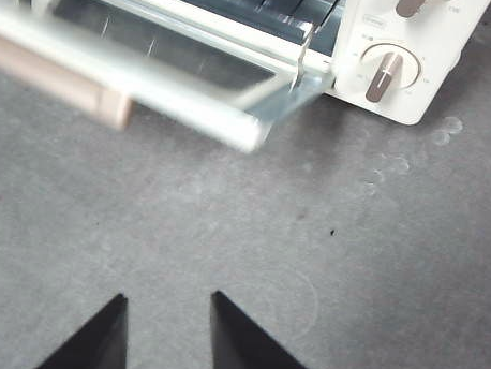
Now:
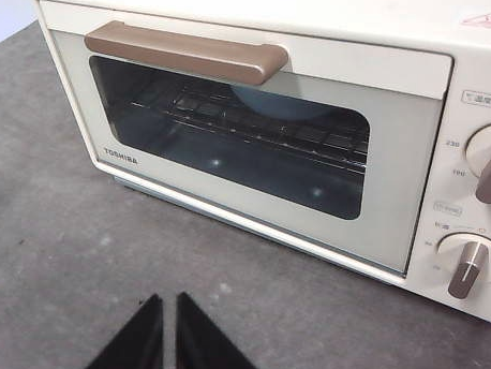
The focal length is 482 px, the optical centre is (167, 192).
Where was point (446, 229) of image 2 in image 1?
[370, 40]
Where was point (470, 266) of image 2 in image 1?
[384, 74]
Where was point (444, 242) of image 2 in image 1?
[368, 53]
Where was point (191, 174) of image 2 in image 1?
out of view
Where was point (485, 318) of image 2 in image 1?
[395, 118]
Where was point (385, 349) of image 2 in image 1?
[310, 147]
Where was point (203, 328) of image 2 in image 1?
on the gripper
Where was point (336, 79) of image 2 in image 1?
out of view
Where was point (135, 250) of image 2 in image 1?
hidden
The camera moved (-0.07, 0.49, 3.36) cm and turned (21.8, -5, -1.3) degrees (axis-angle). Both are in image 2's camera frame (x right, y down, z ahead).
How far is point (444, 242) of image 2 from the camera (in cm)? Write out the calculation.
Match in image 1: (368, 53)
Lens distortion: small
Without the rotation = (368, 53) rotated by (-21.8, 5, 1.3) degrees = (413, 244)
Shift in x = 413 - 444 = -31 px
Pixels from centre = 413 - 167 = 246 px
Depth = (focal length * move right - pixels from centre * move ahead) / shift = (482 * (-0.07) - 246 * 3.36) / (-31) = (-33.74 - 826.56) / (-31) = -860.3 / (-31) = 27.8 cm
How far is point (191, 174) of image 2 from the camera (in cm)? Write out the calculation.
Match in image 1: out of view, so can't triangulate
Depth ~ 40.5 cm
